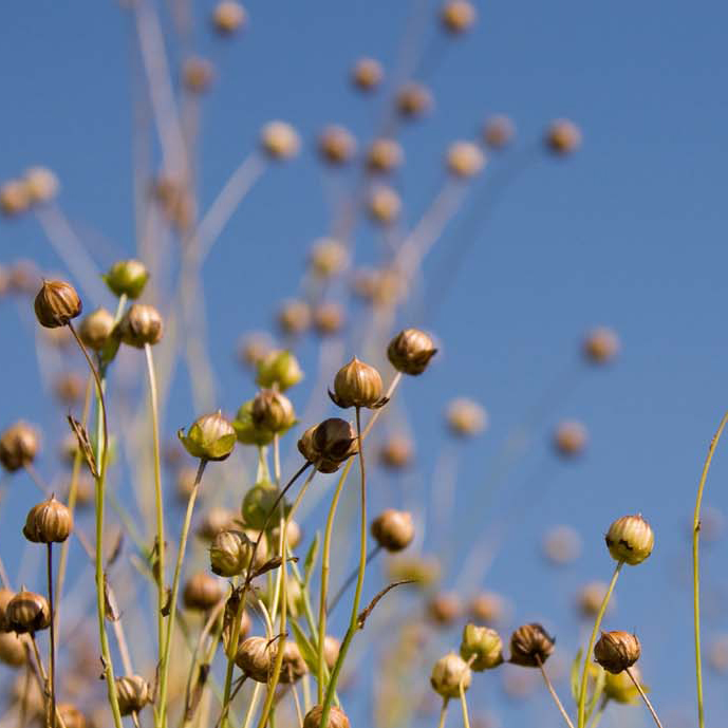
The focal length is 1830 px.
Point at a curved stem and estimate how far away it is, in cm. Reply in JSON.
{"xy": [592, 648], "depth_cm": 25.8}
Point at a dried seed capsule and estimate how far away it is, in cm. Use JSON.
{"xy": [329, 444], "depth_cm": 26.3}
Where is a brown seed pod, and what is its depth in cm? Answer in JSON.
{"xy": [49, 522], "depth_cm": 26.8}
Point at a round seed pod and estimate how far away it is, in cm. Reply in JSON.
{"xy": [630, 540], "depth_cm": 26.8}
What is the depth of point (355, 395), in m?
0.27
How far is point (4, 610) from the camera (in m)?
0.27
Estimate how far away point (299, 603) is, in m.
0.30
